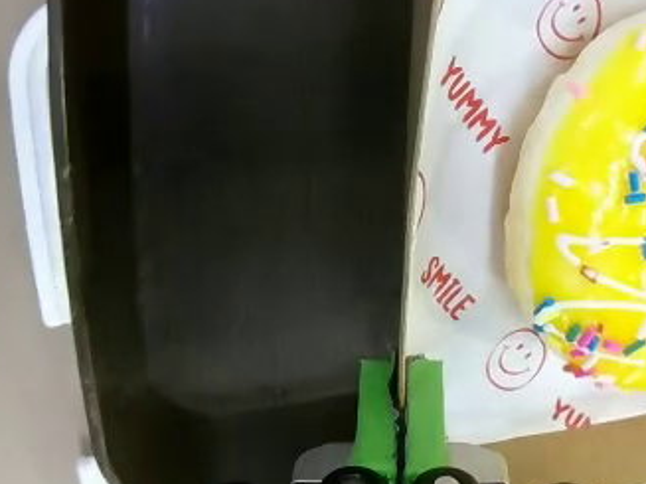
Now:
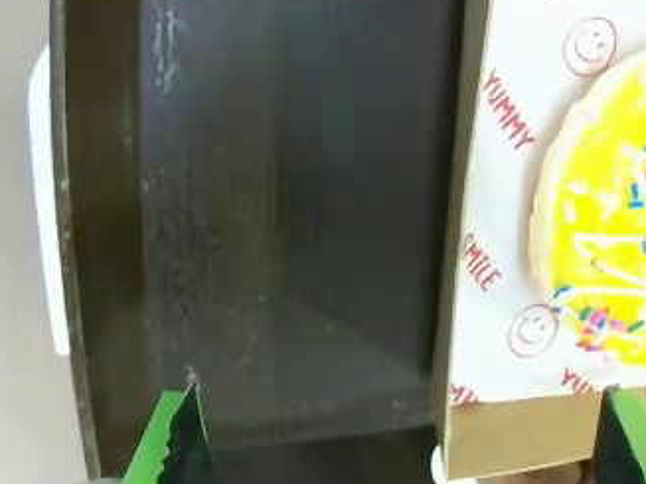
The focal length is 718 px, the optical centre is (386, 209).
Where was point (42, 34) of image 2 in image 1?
[17, 16]
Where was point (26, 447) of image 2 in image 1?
[16, 422]
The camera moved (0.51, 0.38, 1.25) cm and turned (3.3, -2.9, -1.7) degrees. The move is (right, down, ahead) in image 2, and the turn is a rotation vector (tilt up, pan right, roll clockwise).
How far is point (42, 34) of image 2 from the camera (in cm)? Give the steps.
Same point in image 1: (17, 16)
Lens distortion: too large to triangulate
Estimated depth ≈ 33.9 cm
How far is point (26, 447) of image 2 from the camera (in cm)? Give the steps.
Same point in image 1: (16, 422)
Lens distortion: too large to triangulate
Estimated depth ≈ 39.8 cm
